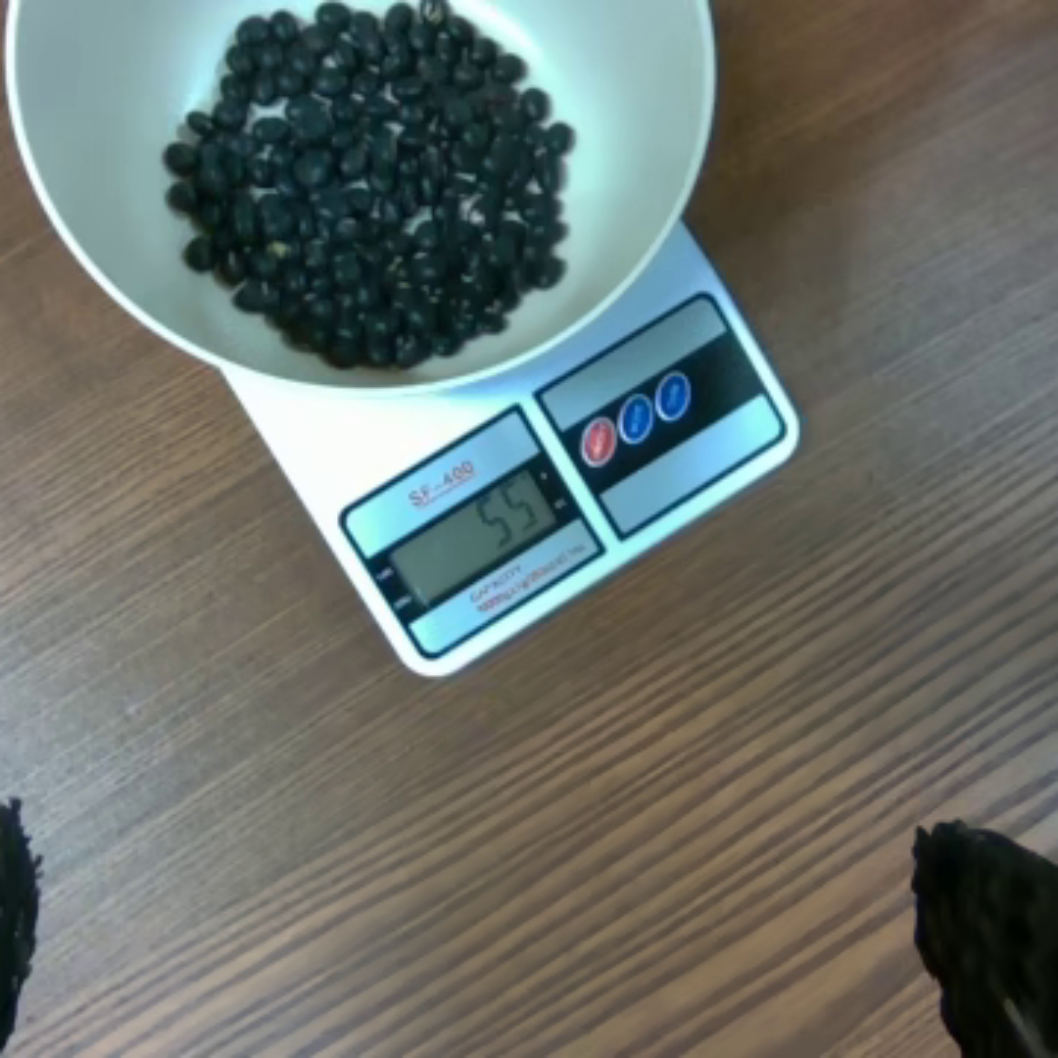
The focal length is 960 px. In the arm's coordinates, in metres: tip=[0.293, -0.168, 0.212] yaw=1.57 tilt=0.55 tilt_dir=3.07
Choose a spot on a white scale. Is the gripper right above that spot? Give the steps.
White scale: pixel (492, 489)
Spot straight below the gripper: (464, 693)
Error right in the image ≈ 0.008 m
Error up in the image ≈ 0.066 m
Image right, in the arm's axes = (cos(yaw), sin(yaw)) = (cos(1.57), sin(1.57)) = (0.001, 1.000)
Image up, in the arm's axes = (-sin(yaw), cos(yaw)) = (-1.000, 0.001)
Move = error right * image right + error up * image up = 0.008 * (0.001, 1.000) + 0.066 * (-1.000, 0.001) = (-0.066, 0.008) m
New position = tip + move = (0.293, -0.168) + (-0.066, 0.008) = (0.227, -0.160) m
Distance to move = sqrt((-0.066)^2 + 0.008^2) = 0.066 m
Lined up (within 0.02 m)? 0.066 >= 0.02, so no
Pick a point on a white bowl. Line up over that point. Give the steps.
White bowl: pixel (116, 60)
Spot straight below the gripper: (464, 693)
Error right in the image ≈ -0.096 m
Error up in the image ≈ 0.173 m
Image right, in the arm's axes = (cos(yaw), sin(yaw)) = (cos(1.57), sin(1.57)) = (0.001, 1.000)
Image up, in the arm's axes = (-sin(yaw), cos(yaw)) = (-1.000, 0.001)
Move = error right * image right + error up * image up = -0.096 * (0.001, 1.000) + 0.173 * (-1.000, 0.001) = (-0.173, -0.096) m
New position = tip + move = (0.293, -0.168) + (-0.173, -0.096) = (0.120, -0.264) m
Distance to move = sqrt((-0.173)^2 + (-0.096)^2) = 0.198 m
Lined up before moving (within 0.02 m)? 0.198 >= 0.02, so no
